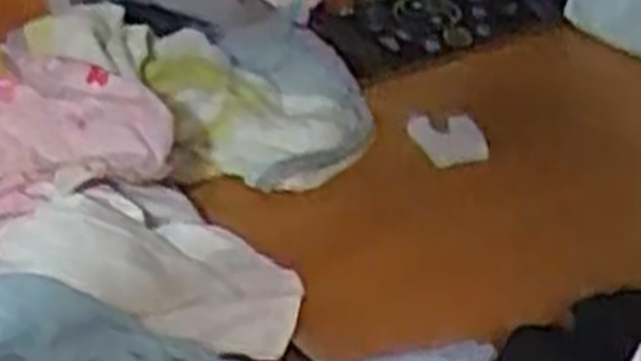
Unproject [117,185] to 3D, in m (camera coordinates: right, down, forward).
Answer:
(-0.206, 0.006, 1.246)

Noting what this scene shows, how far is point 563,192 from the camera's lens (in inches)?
50.76

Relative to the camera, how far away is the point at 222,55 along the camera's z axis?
1.520 metres

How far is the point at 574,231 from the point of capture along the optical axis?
128.8 cm

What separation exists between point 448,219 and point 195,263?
0.950 feet

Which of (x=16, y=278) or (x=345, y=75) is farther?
(x=345, y=75)

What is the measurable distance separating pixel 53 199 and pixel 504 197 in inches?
18.48

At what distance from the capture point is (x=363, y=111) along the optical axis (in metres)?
1.501

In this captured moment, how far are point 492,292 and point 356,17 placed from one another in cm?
66.3

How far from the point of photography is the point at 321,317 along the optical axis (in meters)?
1.321

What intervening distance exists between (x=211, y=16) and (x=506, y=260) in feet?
1.682

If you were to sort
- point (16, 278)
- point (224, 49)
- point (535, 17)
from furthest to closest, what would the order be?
point (535, 17)
point (224, 49)
point (16, 278)

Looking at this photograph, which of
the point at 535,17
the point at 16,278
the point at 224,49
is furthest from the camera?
the point at 535,17

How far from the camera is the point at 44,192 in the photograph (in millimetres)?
1173

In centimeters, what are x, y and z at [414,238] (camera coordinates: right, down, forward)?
(10.2, 6.3, 131.3)

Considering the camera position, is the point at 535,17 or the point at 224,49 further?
the point at 535,17

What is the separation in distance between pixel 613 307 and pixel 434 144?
1.685 feet

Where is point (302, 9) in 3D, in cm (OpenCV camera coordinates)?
(-2.8, -27.1, 195.4)

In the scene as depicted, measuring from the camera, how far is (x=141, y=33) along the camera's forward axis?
4.517ft

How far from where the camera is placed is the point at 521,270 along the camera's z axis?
1.289 m

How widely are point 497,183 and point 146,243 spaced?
1.260 ft

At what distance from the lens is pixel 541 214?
1.287 metres
